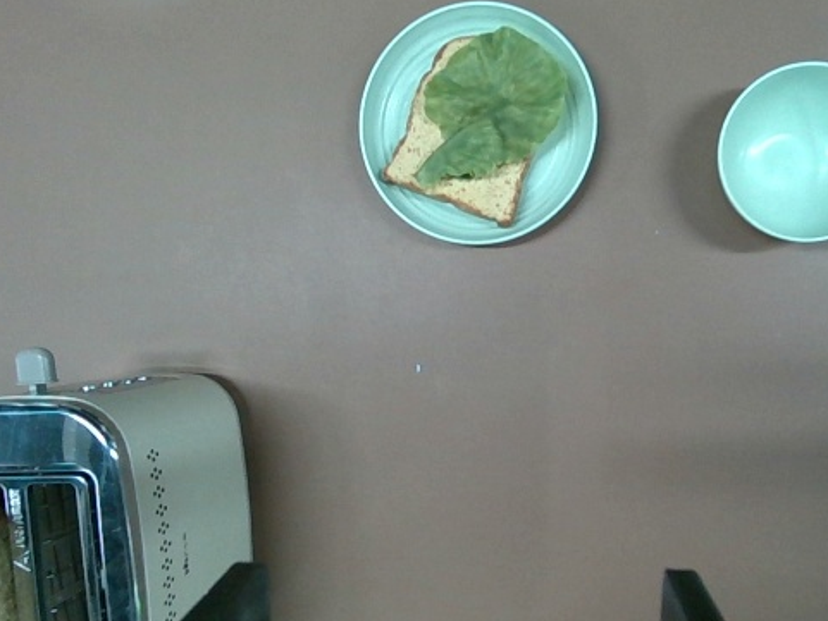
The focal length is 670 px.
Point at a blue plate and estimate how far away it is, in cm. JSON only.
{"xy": [562, 160], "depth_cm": 56.2}
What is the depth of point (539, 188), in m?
0.566
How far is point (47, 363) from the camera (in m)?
0.495
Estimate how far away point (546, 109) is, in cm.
54.3
